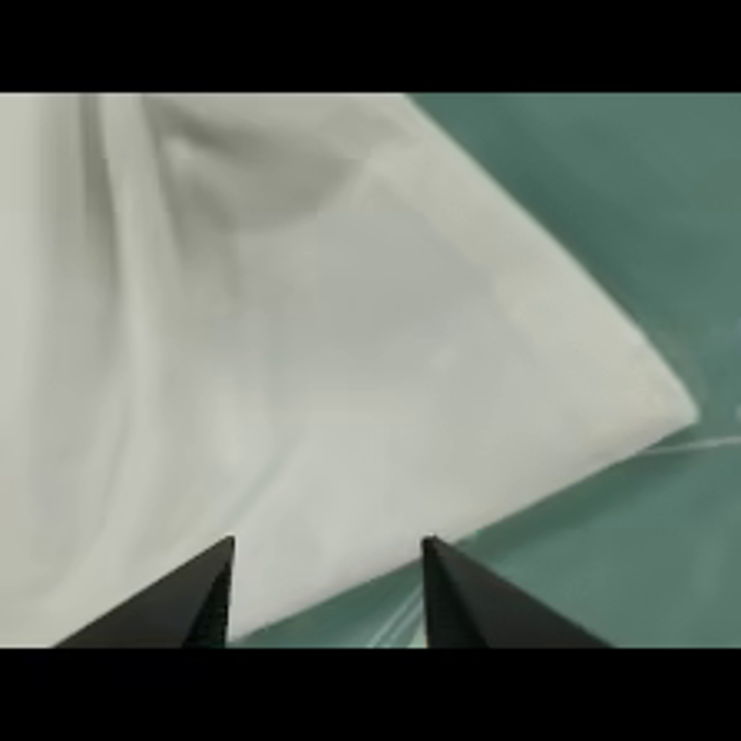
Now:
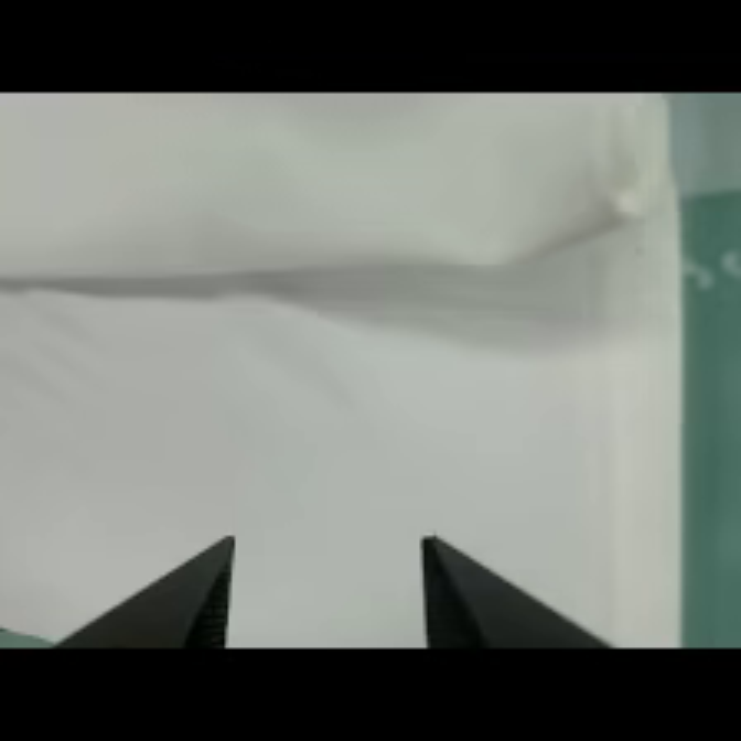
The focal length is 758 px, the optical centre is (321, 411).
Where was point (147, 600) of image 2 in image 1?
on the gripper
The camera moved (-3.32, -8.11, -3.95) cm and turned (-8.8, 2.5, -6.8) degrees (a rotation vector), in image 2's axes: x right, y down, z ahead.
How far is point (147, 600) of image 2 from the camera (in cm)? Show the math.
In image 1: it moves with the camera, so can't triangulate
Depth by eye ≈ 15.0 cm
